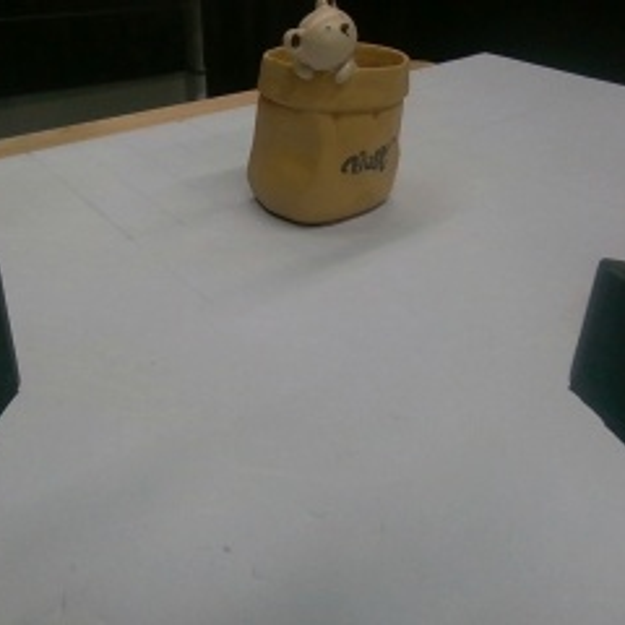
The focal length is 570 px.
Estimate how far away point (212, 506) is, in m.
0.16
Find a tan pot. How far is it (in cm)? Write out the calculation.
Location: (324, 152)
Opposite edges: (256, 124), (395, 141)
Apparent size = √((395 - 256)² + (141 - 124)²) = 140 px
True size ≈ 7.4 cm
Distance = focal length × true size / apparent size = 570 × 7.4 / 140 = 30.1 cm
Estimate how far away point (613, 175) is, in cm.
36.7
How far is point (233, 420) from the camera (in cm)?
19.1
